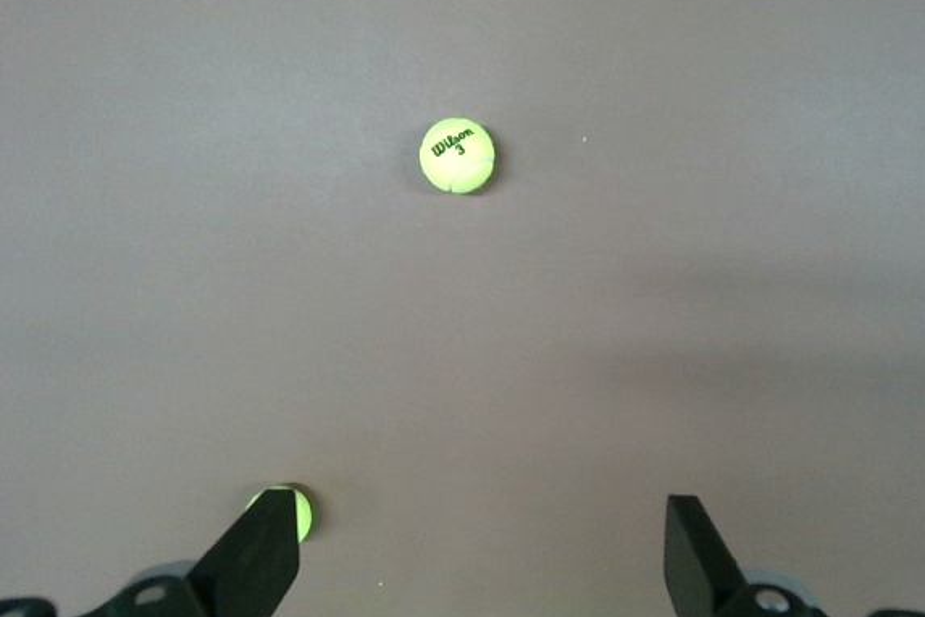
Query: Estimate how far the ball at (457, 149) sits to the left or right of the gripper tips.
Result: Left by 4.8 centimetres.
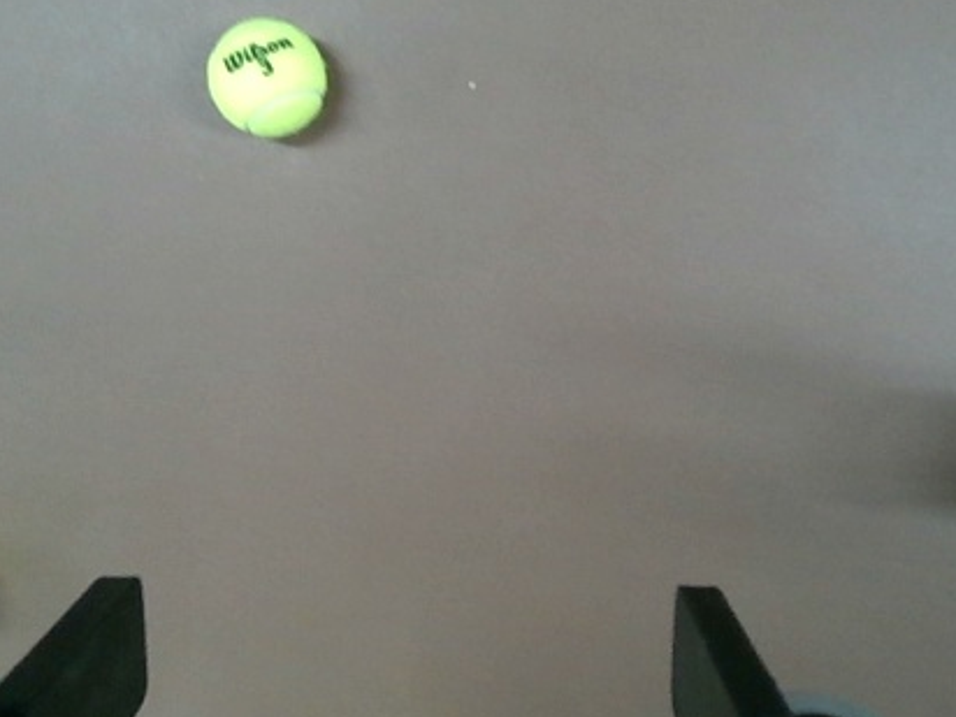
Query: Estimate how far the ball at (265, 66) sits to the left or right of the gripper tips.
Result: Left by 10.5 centimetres.
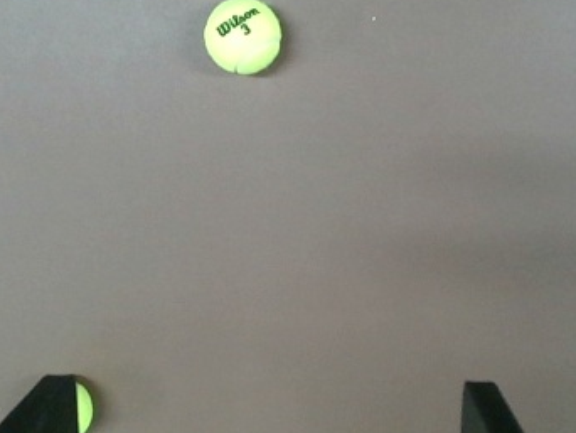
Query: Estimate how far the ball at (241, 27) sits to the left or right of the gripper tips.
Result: Left by 5.2 centimetres.
